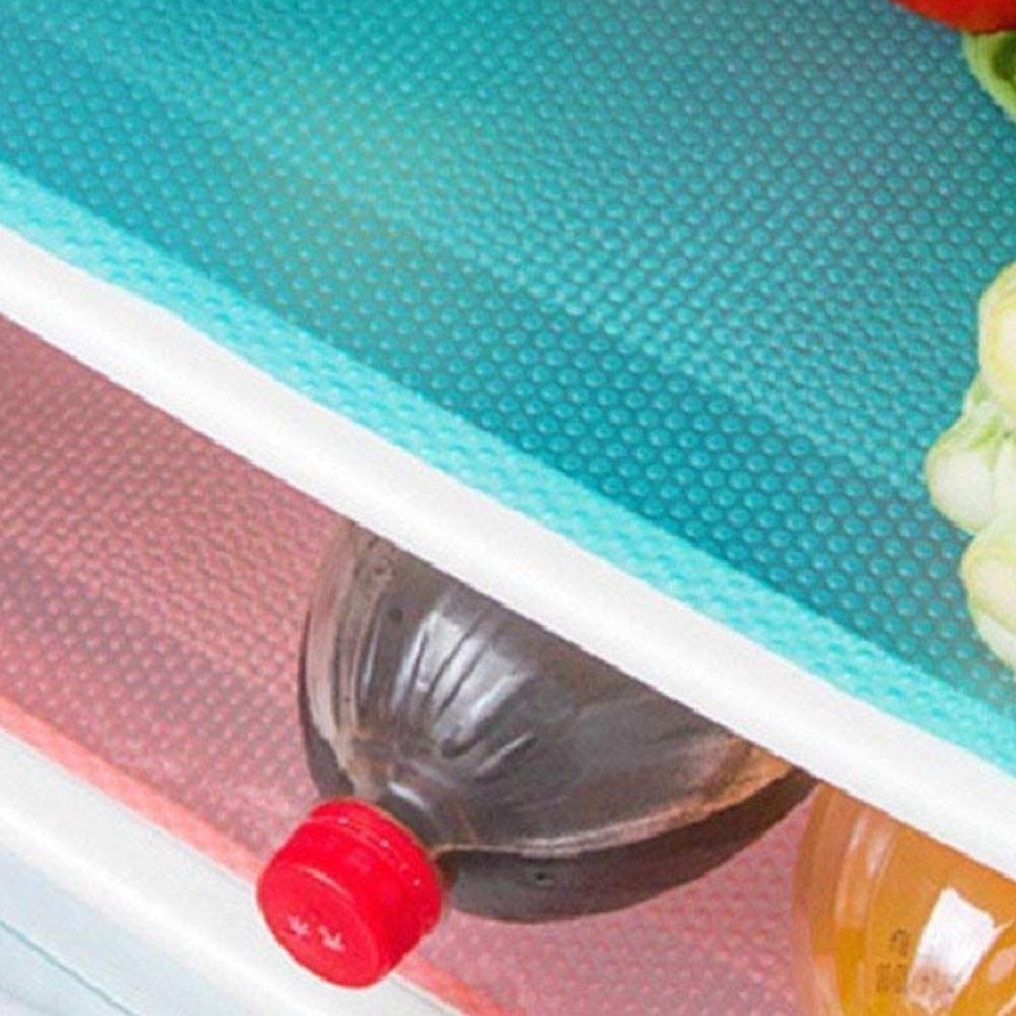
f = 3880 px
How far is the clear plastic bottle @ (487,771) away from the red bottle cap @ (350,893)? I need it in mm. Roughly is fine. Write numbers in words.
Fifty-seven millimetres.
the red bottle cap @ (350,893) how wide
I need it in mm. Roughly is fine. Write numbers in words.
Thirty-one millimetres.
